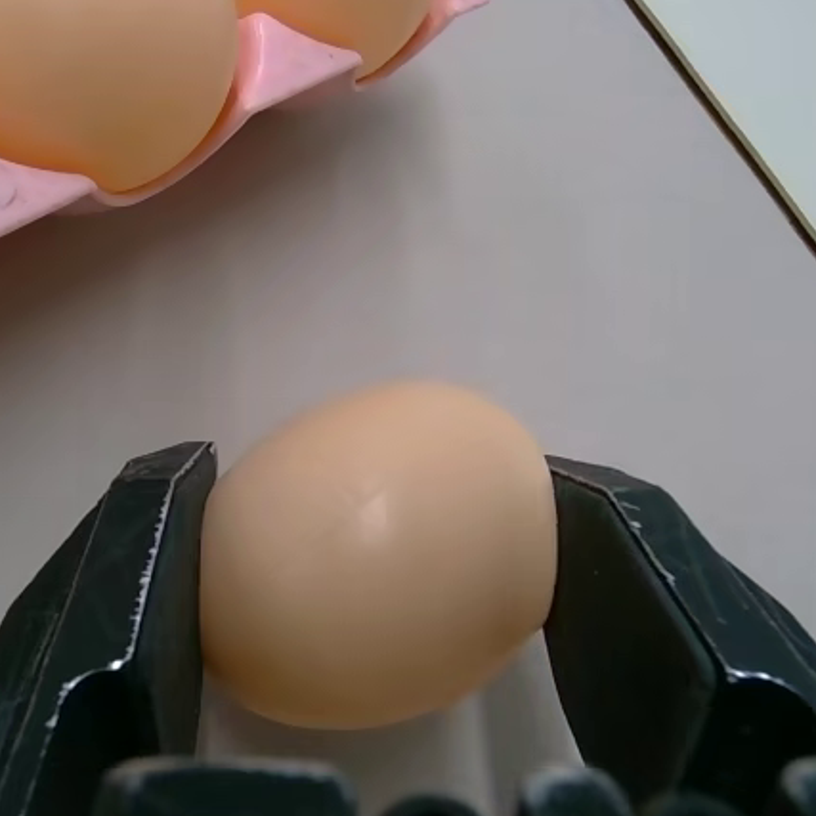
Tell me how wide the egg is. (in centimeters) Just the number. 3.9
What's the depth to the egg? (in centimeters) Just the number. 7.5
